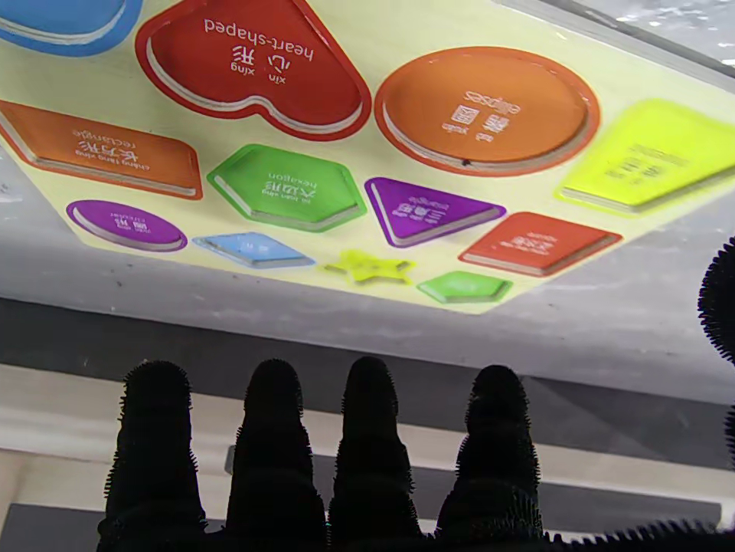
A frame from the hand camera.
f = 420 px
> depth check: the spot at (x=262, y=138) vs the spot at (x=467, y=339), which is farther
The spot at (x=467, y=339).
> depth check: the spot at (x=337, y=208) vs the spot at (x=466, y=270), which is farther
The spot at (x=466, y=270).
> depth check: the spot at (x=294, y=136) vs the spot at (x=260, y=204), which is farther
The spot at (x=260, y=204).
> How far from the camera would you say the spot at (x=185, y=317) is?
0.357 m.
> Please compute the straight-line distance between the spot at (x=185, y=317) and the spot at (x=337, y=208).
0.245 m.
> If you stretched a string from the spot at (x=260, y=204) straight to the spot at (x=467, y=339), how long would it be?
0.235 m.
